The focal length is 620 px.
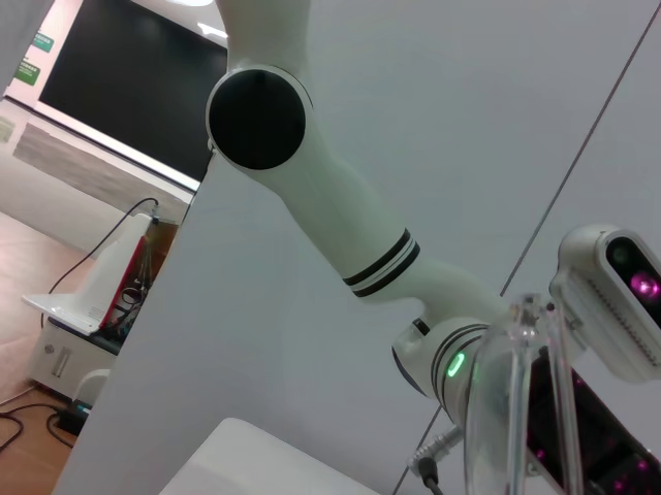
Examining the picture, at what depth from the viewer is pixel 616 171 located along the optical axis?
74.9cm

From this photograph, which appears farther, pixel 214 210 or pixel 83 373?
pixel 83 373

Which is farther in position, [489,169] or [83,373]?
[83,373]

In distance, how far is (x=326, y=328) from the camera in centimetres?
81.3

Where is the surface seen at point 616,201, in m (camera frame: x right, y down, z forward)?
(0.331, -0.057, 0.749)

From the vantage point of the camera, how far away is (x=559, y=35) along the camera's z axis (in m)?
0.754

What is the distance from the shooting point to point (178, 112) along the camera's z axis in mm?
4532

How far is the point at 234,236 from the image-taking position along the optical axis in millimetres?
832

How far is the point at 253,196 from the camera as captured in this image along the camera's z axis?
0.826 meters

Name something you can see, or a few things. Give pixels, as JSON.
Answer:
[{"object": "clear glasses", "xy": [511, 402]}]

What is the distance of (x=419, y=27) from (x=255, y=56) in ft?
1.487

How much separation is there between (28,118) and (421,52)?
15.120ft

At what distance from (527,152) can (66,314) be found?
1715 mm

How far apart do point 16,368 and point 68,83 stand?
313.5 centimetres

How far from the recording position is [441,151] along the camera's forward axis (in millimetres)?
780

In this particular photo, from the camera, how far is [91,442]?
859 mm

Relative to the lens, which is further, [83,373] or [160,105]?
[160,105]

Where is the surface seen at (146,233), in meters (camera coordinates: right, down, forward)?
(-0.606, -0.050, 1.991)
